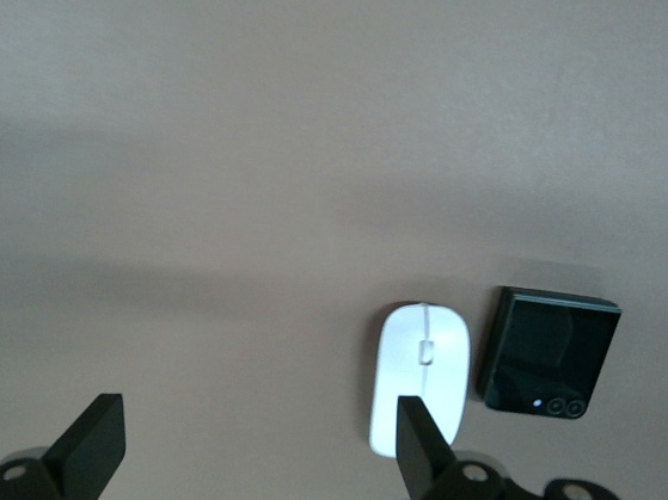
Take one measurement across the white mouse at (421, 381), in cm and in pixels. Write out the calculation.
Actual span ≈ 5.8 cm
Opposite edges: (375, 376), (467, 386)
Span in the image = √((467 − 375)² + (386 − 376)²) = 93 px
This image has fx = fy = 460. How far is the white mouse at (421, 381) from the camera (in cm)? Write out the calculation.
Distance = focal length × actual span / span in the image = 460 × 5.8 / 93 = 28.7 cm
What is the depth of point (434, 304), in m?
0.298
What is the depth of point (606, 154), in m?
0.280
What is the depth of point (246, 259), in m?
0.292
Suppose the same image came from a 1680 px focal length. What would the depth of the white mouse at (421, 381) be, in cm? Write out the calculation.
Distance = focal length × actual span / span in the image = 1680 × 5.8 / 93 = 104.8 cm
